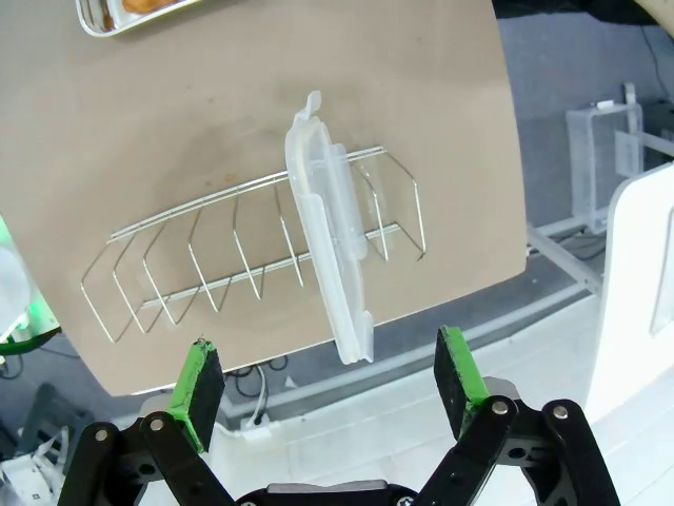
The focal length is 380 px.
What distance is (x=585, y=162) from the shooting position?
1.317 m

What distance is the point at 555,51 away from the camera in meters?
1.177

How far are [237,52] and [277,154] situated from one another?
0.107m

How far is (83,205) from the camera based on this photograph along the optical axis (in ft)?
1.120

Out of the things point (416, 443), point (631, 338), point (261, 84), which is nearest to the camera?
point (261, 84)

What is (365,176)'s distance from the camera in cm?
38.0

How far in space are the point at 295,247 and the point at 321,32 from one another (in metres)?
0.219

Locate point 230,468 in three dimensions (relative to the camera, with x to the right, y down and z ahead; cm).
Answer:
(-44.7, 87.0, 139.7)

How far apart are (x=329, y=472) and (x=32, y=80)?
1.449m

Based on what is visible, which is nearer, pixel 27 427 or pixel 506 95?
pixel 506 95

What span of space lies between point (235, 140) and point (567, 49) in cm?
150.8

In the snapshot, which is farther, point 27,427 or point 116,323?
point 27,427

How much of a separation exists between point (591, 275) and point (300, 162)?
76.9 cm

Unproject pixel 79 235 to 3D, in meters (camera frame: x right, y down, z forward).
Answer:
(-0.282, -0.027, 0.354)

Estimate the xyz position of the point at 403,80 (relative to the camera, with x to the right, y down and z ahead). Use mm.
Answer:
(66, -176, 346)

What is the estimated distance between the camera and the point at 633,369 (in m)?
0.649

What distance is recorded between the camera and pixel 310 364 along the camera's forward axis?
1.594 meters

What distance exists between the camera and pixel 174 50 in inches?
11.71

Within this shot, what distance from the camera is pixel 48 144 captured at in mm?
307

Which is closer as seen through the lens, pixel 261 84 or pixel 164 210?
pixel 261 84

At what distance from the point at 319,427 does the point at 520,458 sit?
1.556 metres

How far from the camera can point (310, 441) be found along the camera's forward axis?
1451mm

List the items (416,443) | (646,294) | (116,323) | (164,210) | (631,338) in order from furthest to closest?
(416,443) → (631,338) → (646,294) → (116,323) → (164,210)
